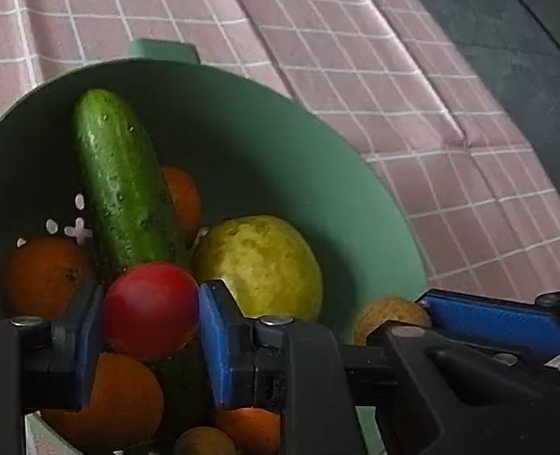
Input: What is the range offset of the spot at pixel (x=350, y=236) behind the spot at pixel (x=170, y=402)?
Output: Around 62 mm deeper.
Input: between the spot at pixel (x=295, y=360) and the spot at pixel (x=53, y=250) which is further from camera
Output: My answer is the spot at pixel (x=53, y=250).
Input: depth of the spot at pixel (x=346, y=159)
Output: Around 288 mm.
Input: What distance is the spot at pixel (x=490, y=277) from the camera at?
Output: The spot at pixel (x=490, y=277) sits about 417 mm away.
